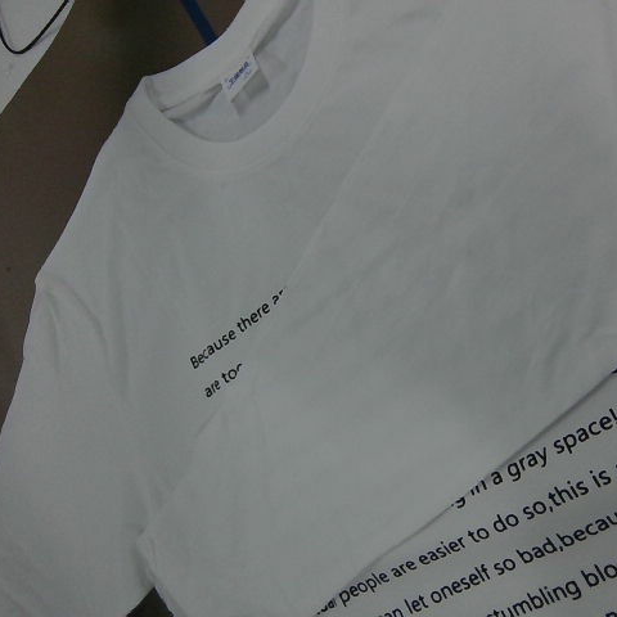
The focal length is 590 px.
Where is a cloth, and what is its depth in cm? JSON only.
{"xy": [572, 161], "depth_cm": 30.2}
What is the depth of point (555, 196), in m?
0.305
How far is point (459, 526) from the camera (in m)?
0.330
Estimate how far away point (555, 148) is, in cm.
30.6
